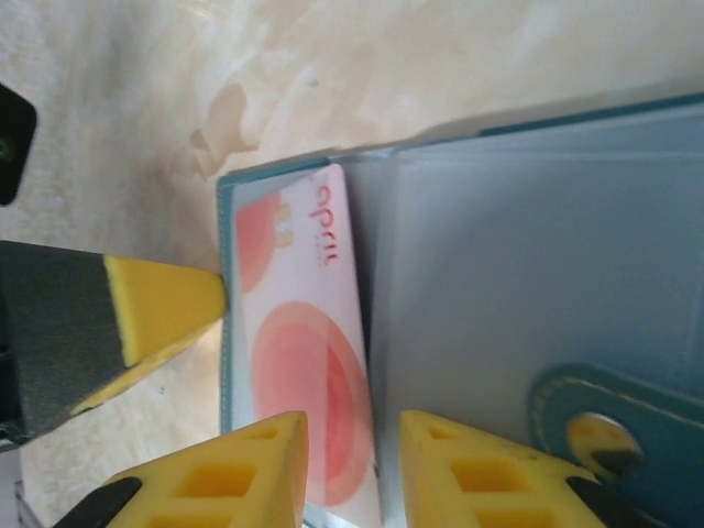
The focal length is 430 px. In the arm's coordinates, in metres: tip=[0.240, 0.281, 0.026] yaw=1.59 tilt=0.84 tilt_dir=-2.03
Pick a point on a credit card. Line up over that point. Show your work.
Credit card: at (297, 363)
Going straight down, the gripper lands at: (373, 422)
Error right in the image ≈ -0.027 m
Error up in the image ≈ 0.008 m
Image right, in the arm's axes = (cos(yaw), sin(yaw)) = (cos(1.59), sin(1.59)) = (-0.019, 1.000)
Image up, in the arm's axes = (-sin(yaw), cos(yaw)) = (-1.000, -0.019)
Move = error right * image right + error up * image up = -0.027 * (-0.019, 1.000) + 0.008 * (-1.000, -0.019) = (-0.007, -0.027) m
Target = tip + move = (0.240, 0.281) + (-0.007, -0.027) = (0.233, 0.254) m
Length of the move = sqrt((-0.007)^2 + (-0.027)^2) = 0.028 m
Lined up before moving (within 0.02 m)? 0.028 >= 0.02, so no
